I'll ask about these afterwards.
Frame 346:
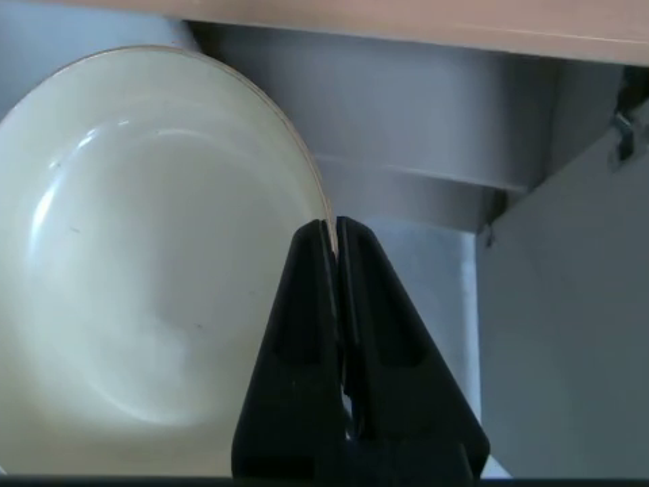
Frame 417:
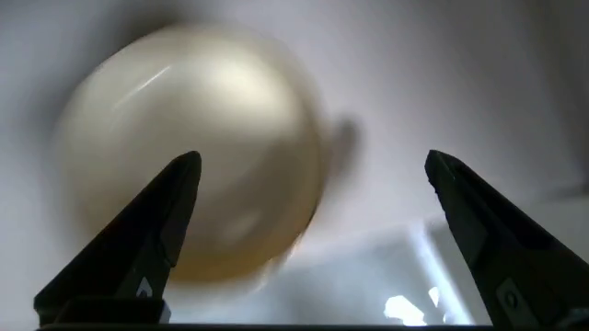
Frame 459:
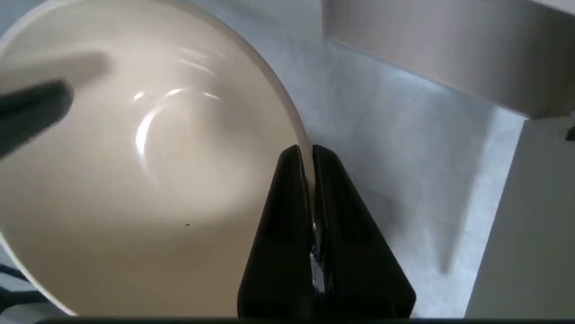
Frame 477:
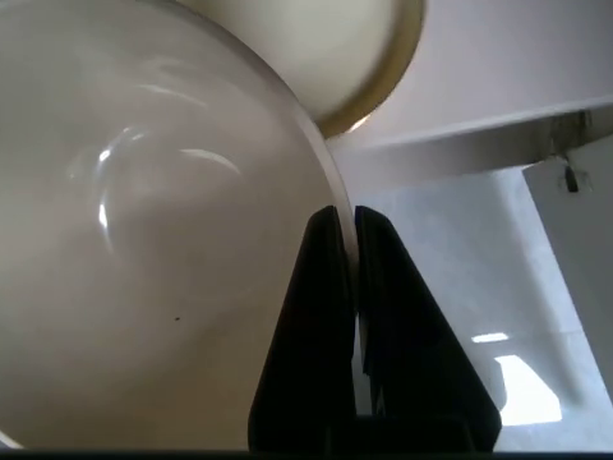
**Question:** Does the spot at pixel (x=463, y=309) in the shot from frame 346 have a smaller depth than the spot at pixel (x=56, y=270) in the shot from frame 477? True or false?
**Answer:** False.

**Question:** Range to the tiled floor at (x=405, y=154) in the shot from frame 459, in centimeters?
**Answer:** 65.0 cm.

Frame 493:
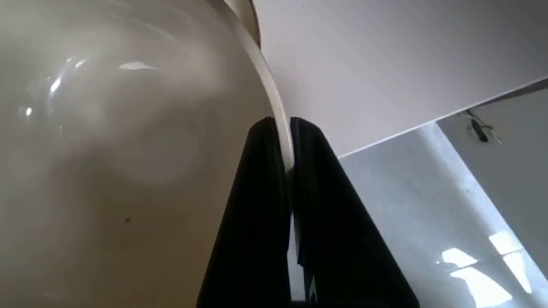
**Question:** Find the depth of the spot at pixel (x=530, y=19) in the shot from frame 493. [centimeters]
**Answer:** 19.4 cm.

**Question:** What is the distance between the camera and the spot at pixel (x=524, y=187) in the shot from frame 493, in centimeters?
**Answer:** 37.1 cm.

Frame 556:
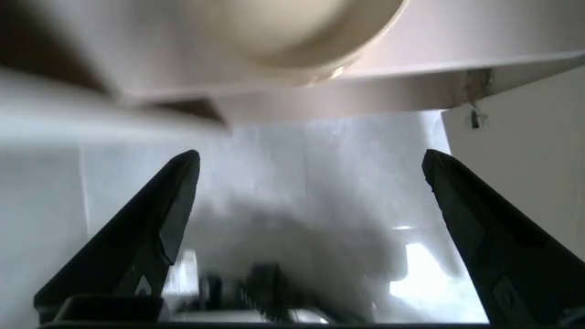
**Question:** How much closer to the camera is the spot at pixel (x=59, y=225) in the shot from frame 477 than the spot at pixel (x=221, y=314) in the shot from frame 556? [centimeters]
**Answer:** 30.9 cm.

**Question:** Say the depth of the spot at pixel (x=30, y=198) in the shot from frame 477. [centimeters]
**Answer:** 16.8 cm.

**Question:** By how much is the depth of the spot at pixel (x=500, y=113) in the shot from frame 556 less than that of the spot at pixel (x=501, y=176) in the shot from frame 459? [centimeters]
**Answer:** 25.9 cm.

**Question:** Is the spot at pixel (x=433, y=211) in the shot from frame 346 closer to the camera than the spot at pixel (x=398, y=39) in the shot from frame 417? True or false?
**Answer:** False.

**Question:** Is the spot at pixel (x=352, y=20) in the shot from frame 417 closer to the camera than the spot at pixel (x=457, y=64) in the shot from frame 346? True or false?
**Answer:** True.

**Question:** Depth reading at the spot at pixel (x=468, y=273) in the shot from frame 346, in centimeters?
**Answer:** 98.1 cm.

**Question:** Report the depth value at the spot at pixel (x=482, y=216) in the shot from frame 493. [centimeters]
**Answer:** 58.4 cm.

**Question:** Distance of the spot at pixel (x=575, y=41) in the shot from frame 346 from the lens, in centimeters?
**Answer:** 25.5 cm.

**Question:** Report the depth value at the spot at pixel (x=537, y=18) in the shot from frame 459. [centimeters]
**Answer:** 49.7 cm.

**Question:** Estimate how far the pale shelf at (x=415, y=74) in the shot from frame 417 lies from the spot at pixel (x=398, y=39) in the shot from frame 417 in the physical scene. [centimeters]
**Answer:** 2.5 cm.

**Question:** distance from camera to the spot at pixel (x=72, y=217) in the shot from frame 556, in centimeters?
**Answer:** 68.6 cm.

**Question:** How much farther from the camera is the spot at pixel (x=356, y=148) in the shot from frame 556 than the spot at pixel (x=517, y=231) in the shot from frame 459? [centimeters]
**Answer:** 18.3 cm.

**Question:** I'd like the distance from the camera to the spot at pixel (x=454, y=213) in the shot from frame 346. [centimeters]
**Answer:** 93.5 cm.

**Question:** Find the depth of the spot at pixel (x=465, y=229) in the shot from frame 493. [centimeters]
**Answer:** 58.8 cm.

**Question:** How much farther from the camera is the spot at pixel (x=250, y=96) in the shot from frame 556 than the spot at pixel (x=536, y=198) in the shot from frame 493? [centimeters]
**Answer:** 28.1 cm.

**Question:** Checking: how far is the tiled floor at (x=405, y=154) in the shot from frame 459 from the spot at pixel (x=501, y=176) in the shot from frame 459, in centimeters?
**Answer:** 20.6 cm.

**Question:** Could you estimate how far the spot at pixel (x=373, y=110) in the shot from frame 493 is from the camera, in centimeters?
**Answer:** 21.0 cm.

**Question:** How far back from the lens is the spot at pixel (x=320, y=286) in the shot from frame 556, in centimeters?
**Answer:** 68.2 cm.

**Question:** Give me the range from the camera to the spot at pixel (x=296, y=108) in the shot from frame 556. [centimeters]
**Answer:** 63.7 cm.

